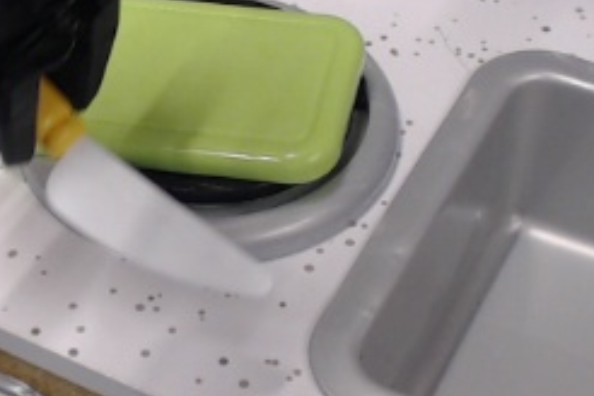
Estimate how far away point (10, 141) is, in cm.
43.1
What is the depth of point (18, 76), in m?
0.409
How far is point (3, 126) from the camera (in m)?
0.421
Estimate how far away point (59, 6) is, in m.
0.406
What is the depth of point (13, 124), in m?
0.423
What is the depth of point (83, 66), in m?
0.455
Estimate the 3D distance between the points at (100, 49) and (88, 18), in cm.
1.6
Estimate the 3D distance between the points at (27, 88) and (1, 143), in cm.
2.3
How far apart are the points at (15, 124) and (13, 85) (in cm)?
1.9
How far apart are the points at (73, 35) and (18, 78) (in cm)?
4.3
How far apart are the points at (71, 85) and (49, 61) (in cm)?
1.0
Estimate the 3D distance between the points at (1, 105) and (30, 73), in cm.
1.2
